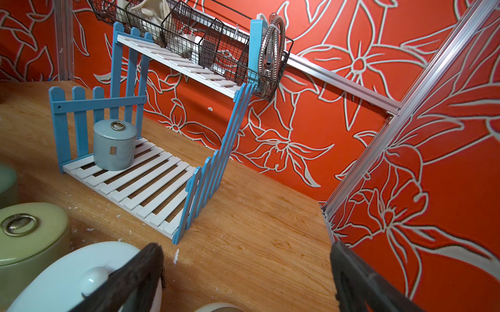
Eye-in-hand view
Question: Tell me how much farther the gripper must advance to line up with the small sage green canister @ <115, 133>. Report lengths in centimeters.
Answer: Approximately 28.5 centimeters.

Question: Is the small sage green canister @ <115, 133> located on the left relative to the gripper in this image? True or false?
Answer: True.

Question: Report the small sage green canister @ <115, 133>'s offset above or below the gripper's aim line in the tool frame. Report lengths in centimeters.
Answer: Down 4.6 centimeters.

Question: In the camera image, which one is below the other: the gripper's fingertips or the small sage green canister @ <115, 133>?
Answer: The gripper's fingertips.

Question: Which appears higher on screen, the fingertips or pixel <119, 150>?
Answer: Pixel <119, 150>.

